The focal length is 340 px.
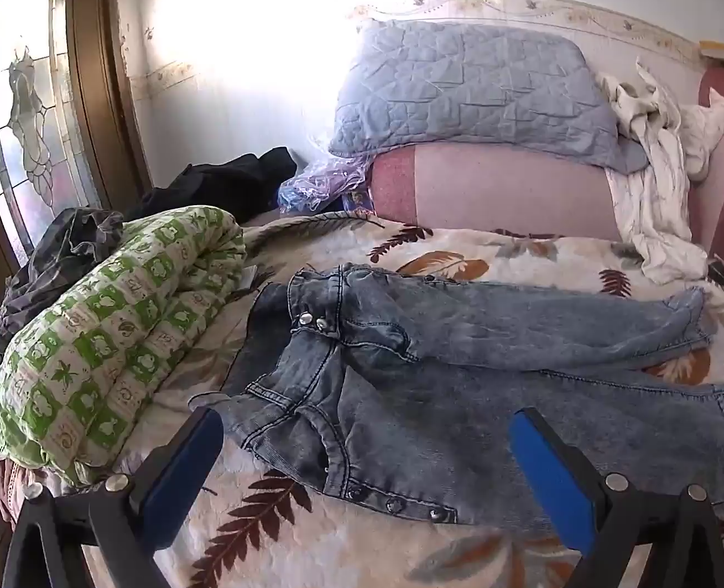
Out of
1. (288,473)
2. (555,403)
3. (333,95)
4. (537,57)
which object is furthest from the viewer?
(333,95)

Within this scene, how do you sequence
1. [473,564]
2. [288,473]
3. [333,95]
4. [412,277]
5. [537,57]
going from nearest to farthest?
[473,564]
[288,473]
[412,277]
[537,57]
[333,95]

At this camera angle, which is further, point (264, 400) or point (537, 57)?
point (537, 57)

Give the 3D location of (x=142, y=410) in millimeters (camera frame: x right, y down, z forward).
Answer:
(-256, 132, 318)

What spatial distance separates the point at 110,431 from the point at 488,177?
715 millimetres

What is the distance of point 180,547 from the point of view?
0.624 feet

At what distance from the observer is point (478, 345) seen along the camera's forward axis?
0.339 m

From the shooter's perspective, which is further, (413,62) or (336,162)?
(336,162)

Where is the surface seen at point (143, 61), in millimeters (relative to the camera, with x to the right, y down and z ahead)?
(-801, -876, 833)

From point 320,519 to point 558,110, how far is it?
27.83 inches

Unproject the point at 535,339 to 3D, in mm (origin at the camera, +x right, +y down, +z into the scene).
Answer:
(191, 49, 337)

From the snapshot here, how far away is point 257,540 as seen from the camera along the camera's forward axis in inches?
8.02

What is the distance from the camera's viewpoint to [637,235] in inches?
19.13

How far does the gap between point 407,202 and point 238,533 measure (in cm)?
61.6

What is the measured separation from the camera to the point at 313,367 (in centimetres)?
33.7

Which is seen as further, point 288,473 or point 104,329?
point 104,329

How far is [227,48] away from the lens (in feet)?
2.619

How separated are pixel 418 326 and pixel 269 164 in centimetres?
70.7

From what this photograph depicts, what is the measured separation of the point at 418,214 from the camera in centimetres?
65.8

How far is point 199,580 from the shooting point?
169mm

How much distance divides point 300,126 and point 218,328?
70.5 centimetres

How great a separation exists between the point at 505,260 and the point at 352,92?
0.448 m

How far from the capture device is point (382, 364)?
35.0cm
